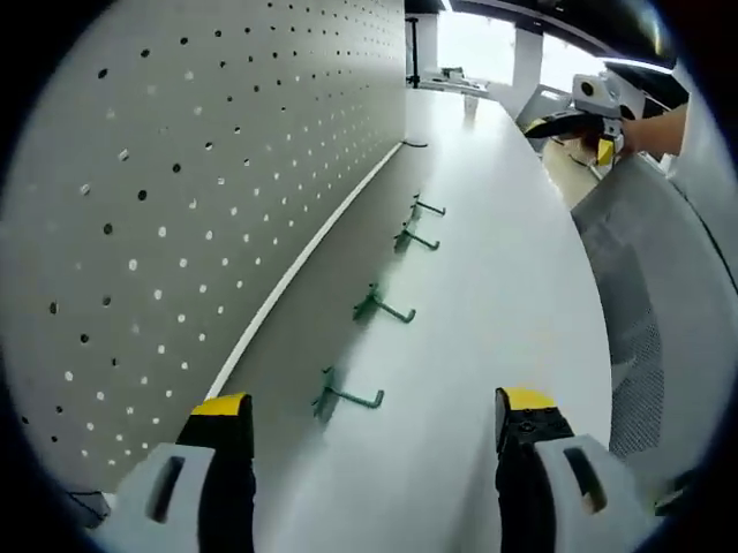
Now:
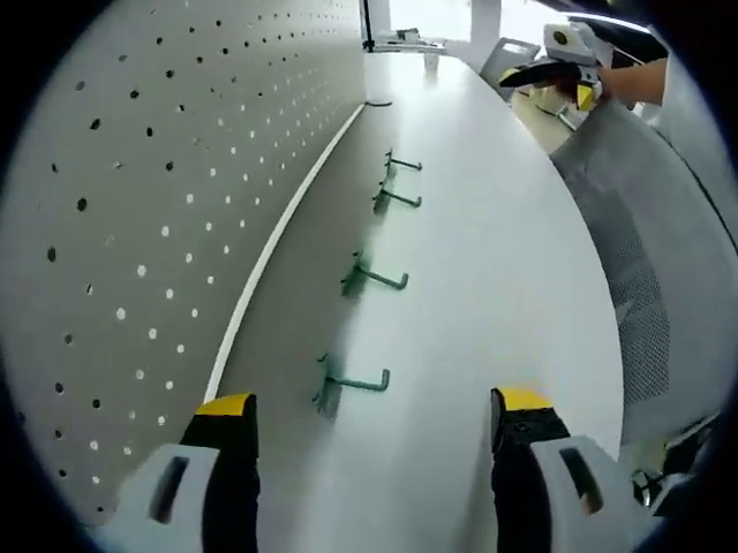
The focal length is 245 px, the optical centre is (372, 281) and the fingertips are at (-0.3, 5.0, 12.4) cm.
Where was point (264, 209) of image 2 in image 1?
[294, 233]
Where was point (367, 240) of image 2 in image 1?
[384, 274]
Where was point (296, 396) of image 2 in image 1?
[297, 400]
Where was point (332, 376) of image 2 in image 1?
[332, 387]
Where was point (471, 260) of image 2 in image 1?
[477, 304]
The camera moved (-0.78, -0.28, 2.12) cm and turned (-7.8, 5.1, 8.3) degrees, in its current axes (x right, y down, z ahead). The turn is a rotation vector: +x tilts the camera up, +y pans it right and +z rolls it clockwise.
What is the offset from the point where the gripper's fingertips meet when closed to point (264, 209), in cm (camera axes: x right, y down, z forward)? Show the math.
Same point in image 1: (294, 233)
Lens distortion: small
Without the rotation = (294, 233) rotated by (7.8, -5.1, -8.3) degrees = (257, 209)
Shift in x = 257 - 264 = -7 px, too small to triangulate
Depth ≈ 19.4 cm
Right of the camera ≈ -9.5 cm
Down from the camera ≈ -6.4 cm
From the fingertips = (right, down, depth) - fingertips = (-9.5, -6.4, 19.4) - (-0.3, 5.0, 12.4) = (-9.2, -11.4, 7.0) cm
Is that point where the fingertips would close? no
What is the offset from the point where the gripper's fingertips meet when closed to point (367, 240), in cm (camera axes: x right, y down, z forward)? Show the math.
Same point in image 1: (384, 274)
Lens distortion: small
Without the rotation = (384, 274) rotated by (7.8, -5.1, -8.3) degrees = (359, 240)
Shift in x = 359 - 367 = -8 px, too small to triangulate
Depth ≈ 21.4 cm
Right of the camera = (x - centre x) * depth / focal length = (367 - 372) * 21.4 / 245 = -0.4 cm
Down from the camera = (y - centre y) * depth / focal length = (240 - 281) * 21.4 / 245 = -3.6 cm
From the fingertips = (right, down, depth) - fingertips = (-0.4, -3.6, 21.4) - (-0.3, 5.0, 12.4) = (-0.1, -8.6, 9.0) cm
Is that point where the fingertips would close? no
